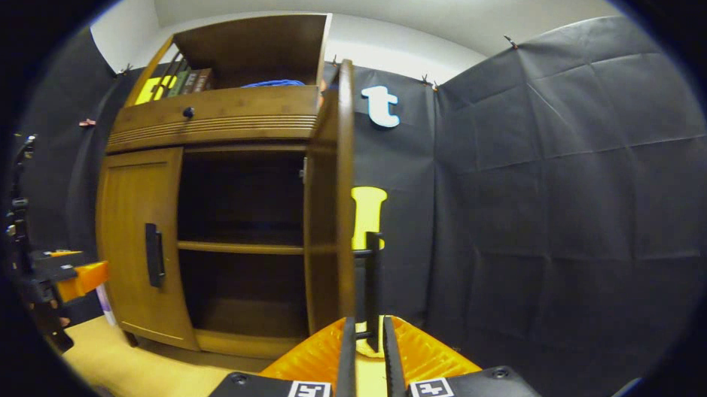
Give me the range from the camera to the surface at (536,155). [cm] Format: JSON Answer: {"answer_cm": 64.6}
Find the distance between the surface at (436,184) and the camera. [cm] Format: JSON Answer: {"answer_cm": 115.8}
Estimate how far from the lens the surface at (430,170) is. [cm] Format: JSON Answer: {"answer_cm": 117.1}
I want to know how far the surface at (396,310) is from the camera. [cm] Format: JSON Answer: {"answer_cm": 106.9}
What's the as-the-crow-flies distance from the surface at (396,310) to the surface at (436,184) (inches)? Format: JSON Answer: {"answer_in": 29.3}
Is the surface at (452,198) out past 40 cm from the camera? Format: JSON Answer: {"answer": true}
